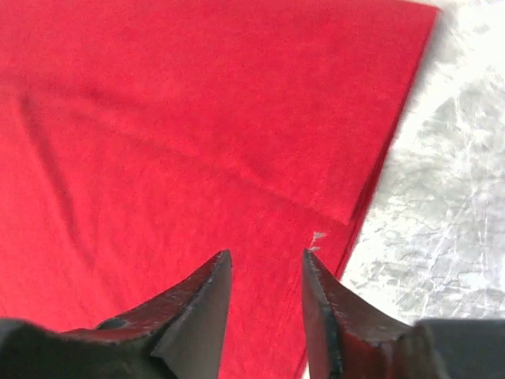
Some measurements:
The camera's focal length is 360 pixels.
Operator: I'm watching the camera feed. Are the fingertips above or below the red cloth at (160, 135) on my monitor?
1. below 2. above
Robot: 1. below
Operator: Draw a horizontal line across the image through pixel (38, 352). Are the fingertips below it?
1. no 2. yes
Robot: 1. no
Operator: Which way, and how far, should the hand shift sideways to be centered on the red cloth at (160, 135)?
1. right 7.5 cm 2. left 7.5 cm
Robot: 2. left 7.5 cm
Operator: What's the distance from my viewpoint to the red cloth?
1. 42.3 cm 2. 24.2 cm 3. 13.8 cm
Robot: 2. 24.2 cm
